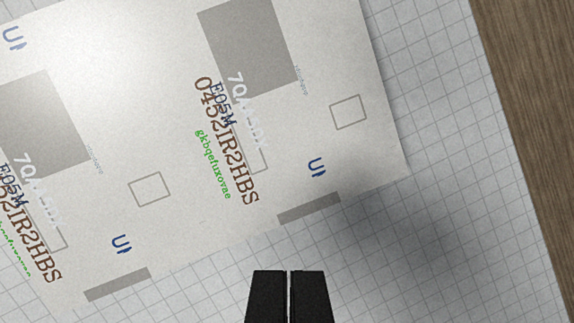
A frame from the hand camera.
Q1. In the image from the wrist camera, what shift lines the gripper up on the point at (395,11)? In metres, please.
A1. right by 0.072, up by 0.054

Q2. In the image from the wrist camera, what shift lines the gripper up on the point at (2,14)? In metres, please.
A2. left by 0.166, up by 0.059

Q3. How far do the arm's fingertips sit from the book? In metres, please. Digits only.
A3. 0.147

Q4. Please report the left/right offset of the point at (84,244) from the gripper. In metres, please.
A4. left by 0.124

